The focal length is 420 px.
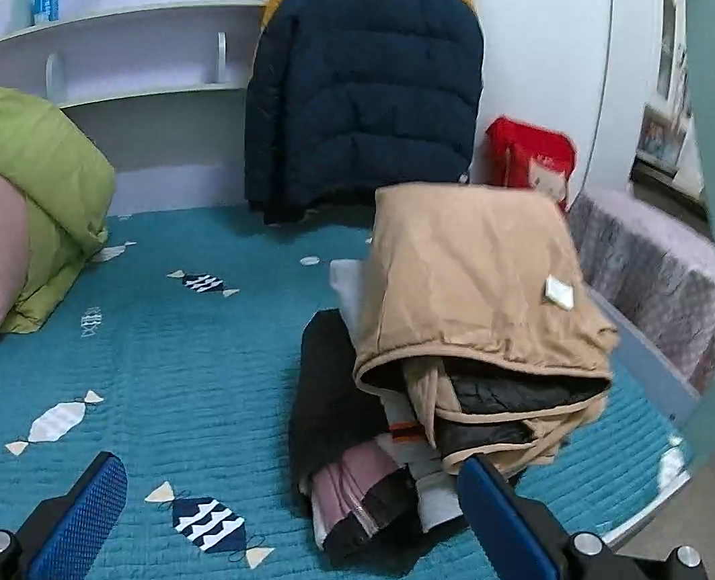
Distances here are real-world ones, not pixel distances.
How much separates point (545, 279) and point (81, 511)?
39.6 cm

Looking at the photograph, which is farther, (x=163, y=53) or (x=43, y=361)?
(x=163, y=53)

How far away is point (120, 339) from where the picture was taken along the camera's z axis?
0.64 m

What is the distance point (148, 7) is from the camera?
744 millimetres

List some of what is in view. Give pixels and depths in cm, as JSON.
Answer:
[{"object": "folded tan jacket", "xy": [472, 280], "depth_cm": 34.8}, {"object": "teal bed cover", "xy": [169, 361], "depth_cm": 60.8}, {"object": "red bag", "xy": [529, 156], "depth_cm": 135.7}]

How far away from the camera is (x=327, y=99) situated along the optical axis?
845 millimetres

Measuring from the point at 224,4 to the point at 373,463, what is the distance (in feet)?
3.40

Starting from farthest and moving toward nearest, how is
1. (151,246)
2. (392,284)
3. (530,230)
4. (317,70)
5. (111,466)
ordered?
(151,246) → (317,70) → (530,230) → (392,284) → (111,466)

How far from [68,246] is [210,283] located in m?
0.33

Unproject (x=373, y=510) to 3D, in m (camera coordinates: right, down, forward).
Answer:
(0.020, 0.197, 0.338)

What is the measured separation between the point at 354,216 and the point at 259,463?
87.8 cm

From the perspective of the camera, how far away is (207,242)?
0.98 m

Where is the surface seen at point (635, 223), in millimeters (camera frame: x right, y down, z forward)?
(639, -169, 784)

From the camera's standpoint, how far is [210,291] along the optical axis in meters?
0.80

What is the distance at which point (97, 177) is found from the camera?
76.1 centimetres

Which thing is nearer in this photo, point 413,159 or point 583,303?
point 583,303

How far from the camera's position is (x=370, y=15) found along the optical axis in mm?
781

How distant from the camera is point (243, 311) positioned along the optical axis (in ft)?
2.46
